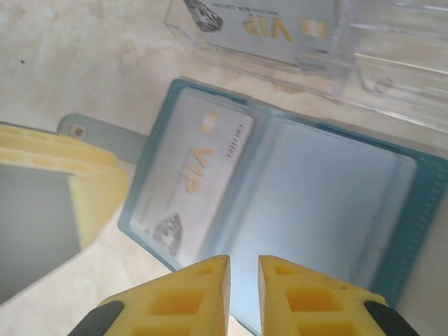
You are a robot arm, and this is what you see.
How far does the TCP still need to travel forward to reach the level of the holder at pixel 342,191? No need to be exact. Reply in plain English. The fingertips would draw level with the holder at pixel 342,191 after a forward move of 4 cm.
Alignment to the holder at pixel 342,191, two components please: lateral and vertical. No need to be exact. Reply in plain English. Pointing the fingers straight at the holder at pixel 342,191 calls for a shift of 4 cm right and 0 cm up.
